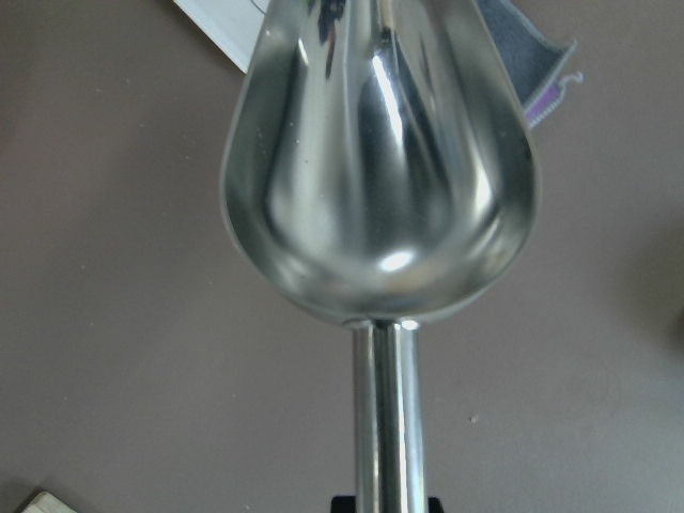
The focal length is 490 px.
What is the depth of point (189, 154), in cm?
34.4
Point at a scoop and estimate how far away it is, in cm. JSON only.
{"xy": [378, 189], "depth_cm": 12.5}
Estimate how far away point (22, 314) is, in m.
0.360
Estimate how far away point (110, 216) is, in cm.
35.0
